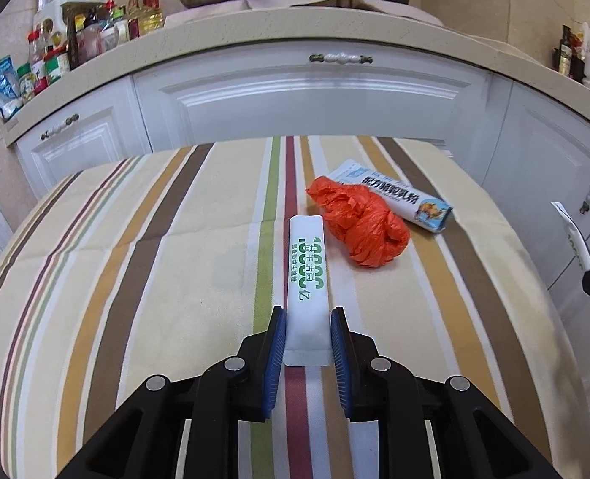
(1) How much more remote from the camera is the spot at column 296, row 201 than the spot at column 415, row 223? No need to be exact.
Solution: Around 5 centimetres.
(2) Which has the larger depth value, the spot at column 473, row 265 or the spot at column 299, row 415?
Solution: The spot at column 473, row 265.
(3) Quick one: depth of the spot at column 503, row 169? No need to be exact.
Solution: Around 48 centimetres.
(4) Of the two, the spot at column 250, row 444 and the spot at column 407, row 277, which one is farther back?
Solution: The spot at column 407, row 277.
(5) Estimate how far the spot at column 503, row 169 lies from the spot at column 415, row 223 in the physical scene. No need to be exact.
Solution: Around 53 centimetres.
